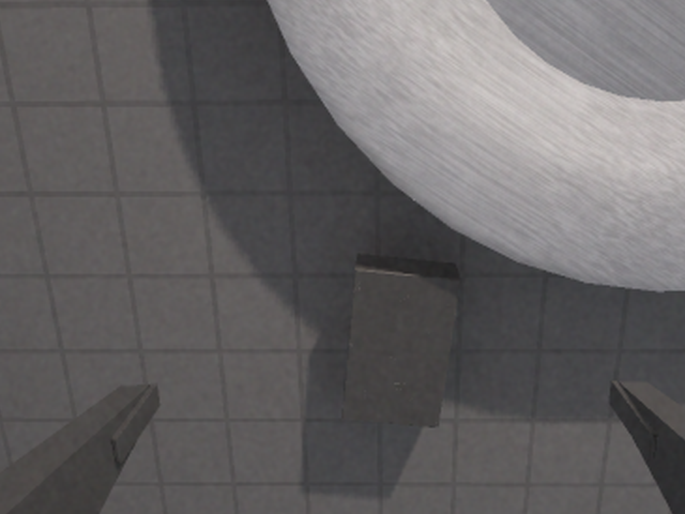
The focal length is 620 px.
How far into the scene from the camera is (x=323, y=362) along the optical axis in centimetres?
21.5

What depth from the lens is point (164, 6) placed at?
18.5 cm

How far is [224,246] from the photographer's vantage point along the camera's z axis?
205 mm

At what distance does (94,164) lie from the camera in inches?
7.90

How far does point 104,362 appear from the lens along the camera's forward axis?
0.726ft

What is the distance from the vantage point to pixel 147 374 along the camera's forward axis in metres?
0.221

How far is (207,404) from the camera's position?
22.3cm

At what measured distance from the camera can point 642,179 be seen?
6.95 inches

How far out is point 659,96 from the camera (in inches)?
6.97
